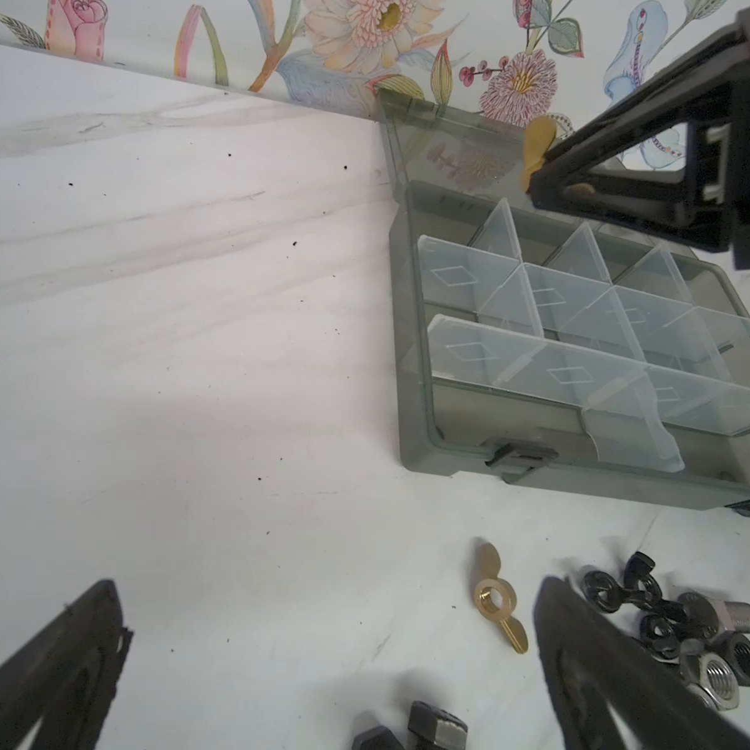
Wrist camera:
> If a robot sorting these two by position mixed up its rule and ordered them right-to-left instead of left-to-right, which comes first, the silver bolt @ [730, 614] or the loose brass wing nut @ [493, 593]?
the silver bolt
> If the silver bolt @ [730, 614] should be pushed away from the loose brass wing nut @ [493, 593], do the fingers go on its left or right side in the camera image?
left
